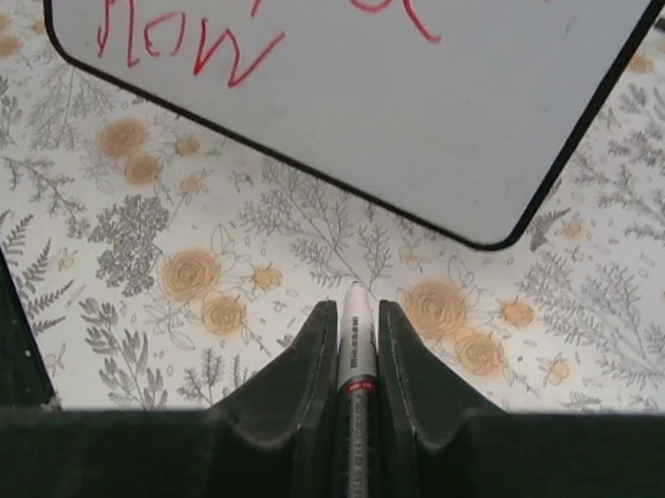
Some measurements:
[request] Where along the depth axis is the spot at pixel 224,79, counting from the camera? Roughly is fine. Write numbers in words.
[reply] Thirty-one centimetres
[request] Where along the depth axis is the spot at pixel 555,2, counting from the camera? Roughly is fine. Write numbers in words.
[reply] Twenty-three centimetres
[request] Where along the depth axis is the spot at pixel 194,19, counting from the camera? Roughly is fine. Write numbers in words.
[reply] Thirty centimetres
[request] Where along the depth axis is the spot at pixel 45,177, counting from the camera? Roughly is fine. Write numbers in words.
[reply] Forty-six centimetres
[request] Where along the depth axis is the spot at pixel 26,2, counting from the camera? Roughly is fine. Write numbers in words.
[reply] Fifty-seven centimetres
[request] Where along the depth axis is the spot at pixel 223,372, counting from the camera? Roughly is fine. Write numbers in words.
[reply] Thirty-seven centimetres
